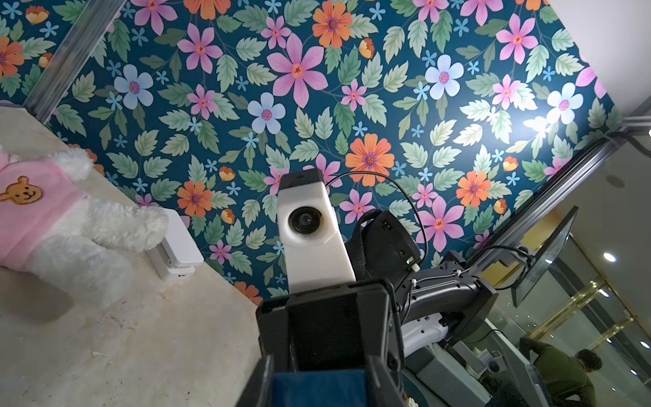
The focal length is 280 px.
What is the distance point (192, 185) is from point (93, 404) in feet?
1.507

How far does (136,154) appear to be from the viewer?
0.661 m

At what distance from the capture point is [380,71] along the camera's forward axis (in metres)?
0.649

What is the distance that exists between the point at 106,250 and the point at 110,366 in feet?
0.469

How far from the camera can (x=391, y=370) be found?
5.92 inches

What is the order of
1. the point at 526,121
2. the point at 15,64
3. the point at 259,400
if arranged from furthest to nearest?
the point at 526,121 > the point at 15,64 > the point at 259,400

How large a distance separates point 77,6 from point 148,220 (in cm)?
45.9

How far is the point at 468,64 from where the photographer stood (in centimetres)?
66.1

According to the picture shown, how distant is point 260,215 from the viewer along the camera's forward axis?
0.714 metres

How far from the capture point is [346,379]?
0.081 metres

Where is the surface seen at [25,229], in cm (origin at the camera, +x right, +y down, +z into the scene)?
(-35.5, 2.9, 32.4)

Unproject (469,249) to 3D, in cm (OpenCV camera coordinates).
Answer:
(40.6, 12.2, 78.4)

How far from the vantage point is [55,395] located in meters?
0.293

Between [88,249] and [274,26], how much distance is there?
1.732ft

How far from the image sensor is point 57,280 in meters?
0.330

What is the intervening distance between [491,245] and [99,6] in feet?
3.470

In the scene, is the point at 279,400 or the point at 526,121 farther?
the point at 526,121

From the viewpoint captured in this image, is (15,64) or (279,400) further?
(15,64)

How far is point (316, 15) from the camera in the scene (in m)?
0.616

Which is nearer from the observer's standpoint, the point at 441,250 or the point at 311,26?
the point at 311,26

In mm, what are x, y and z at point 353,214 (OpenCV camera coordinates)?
(72, 28, 727)

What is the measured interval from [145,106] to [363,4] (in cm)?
53.2

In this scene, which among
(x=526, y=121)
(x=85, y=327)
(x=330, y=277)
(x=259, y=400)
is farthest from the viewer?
(x=526, y=121)
